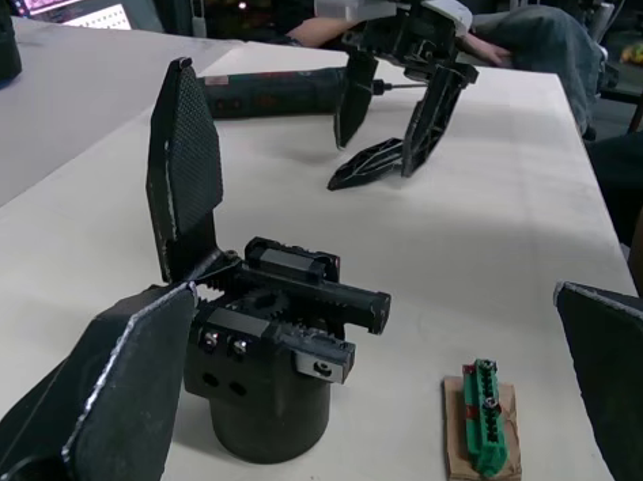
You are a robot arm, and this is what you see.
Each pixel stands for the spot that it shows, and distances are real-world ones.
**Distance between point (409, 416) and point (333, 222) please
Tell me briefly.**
About 15.4 cm.

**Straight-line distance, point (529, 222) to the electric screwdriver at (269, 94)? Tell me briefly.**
Roughly 24.0 cm.

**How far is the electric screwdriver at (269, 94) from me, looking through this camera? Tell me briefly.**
I'd say 45.5 cm.

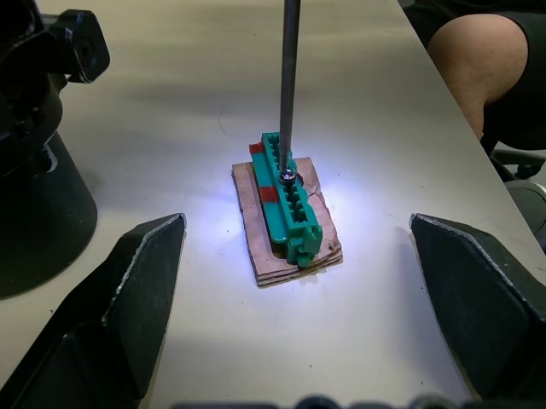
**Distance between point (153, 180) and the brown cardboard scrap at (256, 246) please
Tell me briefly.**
About 5.1 cm.

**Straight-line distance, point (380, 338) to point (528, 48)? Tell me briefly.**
Roughly 55.8 cm.

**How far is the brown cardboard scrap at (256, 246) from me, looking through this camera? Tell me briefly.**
I'd say 10.1 cm.

